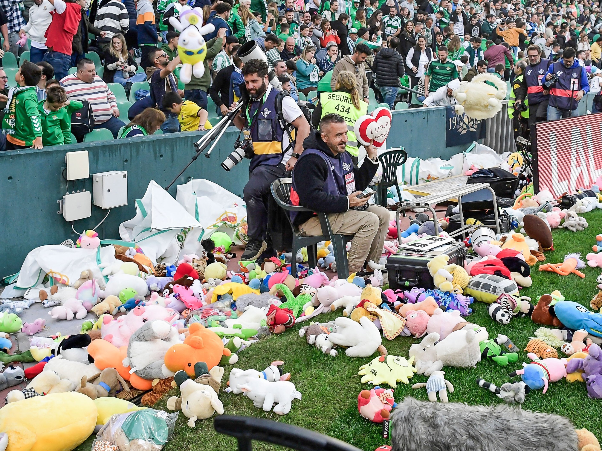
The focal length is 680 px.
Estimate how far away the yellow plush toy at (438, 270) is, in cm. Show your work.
Opposite edges: (437, 255), (446, 291)
Actual size ≈ 28.1 cm
Size in the image = √((446 - 437)² + (291 - 255)²) = 37 px
Depth = focal length × actual size / size in the image = 680 × 28.1 / 37 = 516.4 cm
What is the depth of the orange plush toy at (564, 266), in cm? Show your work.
Opposite edges: (538, 269), (584, 274)
Actual size ≈ 39.2 cm
Size in the image = √((584 - 538)² + (274 - 269)²) = 46 px
Depth = focal length × actual size / size in the image = 680 × 39.2 / 46 = 579.5 cm
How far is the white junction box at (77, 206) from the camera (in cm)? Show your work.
Opposite edges: (59, 203), (91, 203)
Actual size ≈ 30.7 cm
Size in the image = 91 - 59 = 32 px
Depth = focal length × actual size / size in the image = 680 × 30.7 / 32 = 652.4 cm
